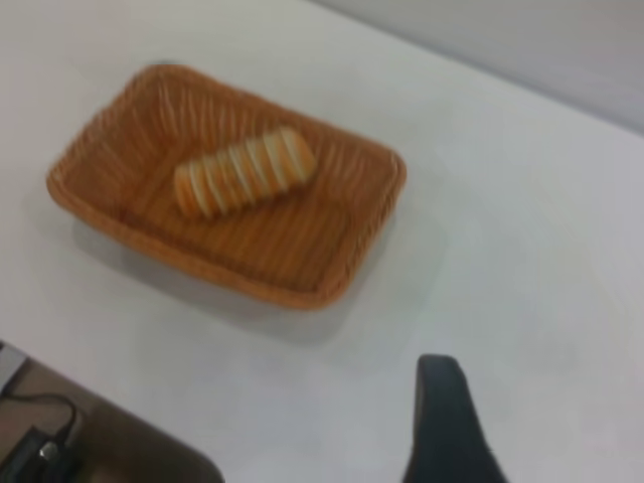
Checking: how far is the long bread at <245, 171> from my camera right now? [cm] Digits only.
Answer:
60.1
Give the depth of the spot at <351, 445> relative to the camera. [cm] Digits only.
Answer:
54.4
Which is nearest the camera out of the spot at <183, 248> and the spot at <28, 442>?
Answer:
spot at <183, 248>
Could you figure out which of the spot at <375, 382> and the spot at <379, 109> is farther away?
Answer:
spot at <379, 109>
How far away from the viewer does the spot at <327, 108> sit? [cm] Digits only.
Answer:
73.4
